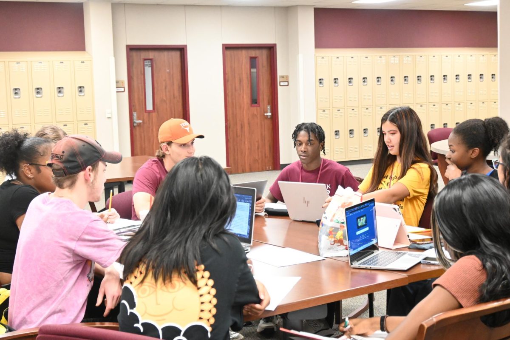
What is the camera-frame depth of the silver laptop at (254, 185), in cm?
327.9
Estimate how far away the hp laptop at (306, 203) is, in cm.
332.8
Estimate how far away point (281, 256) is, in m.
2.598
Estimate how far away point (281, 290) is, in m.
2.160
